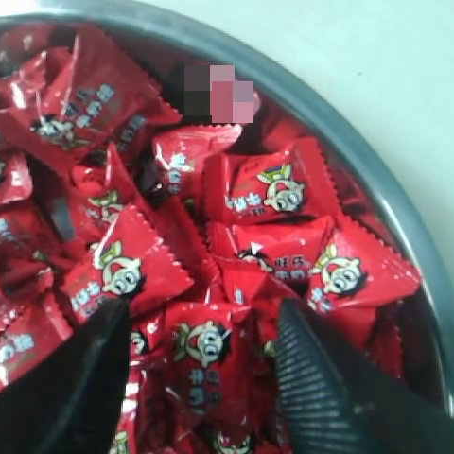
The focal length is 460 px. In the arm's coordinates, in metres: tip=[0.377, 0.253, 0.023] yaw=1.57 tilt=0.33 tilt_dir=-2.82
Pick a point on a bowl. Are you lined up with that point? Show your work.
Bowl: pixel (165, 40)
Going straight down, the gripper lands at: (207, 323)
Offset right in the image ≈ -0.013 m
Offset up in the image ≈ 0.076 m
Image right, in the arm's axes = (cos(yaw), sin(yaw)) = (cos(1.57), sin(1.57)) = (0.001, 1.000)
Image up, in the arm's axes = (-sin(yaw), cos(yaw)) = (-1.000, 0.001)
Move = offset right × image right + offset up × image up = -0.013 × (0.001, 1.000) + 0.076 × (-1.000, 0.001) = (-0.076, -0.013) m
New position = tip + move = (0.377, 0.253) + (-0.076, -0.013) = (0.301, 0.240) m
Distance to move = √((-0.076)² + (-0.013)²) = 0.077 m
Lined up (within 0.02 m)? 0.077 ≥ 0.02, so no
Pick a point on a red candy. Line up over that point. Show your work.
Red candy: pixel (282, 184)
Going straight down, the gripper lands at: (207, 323)
Offset right in the image ≈ 0.020 m
Offset up in the image ≈ 0.039 m
Image right, in the arm's axes = (cos(yaw), sin(yaw)) = (cos(1.57), sin(1.57)) = (0.001, 1.000)
Image up, in the arm's axes = (-sin(yaw), cos(yaw)) = (-1.000, 0.001)
Move = offset right × image right + offset up × image up = 0.020 × (0.001, 1.000) + 0.039 × (-1.000, 0.001) = (-0.039, 0.020) m
New position = tip + move = (0.377, 0.253) + (-0.039, 0.020) = (0.338, 0.273) m
Distance to move = √((-0.039)² + 0.020²) = 0.044 m
Already lined up (within 0.02 m)? 0.044 ≥ 0.02, so no
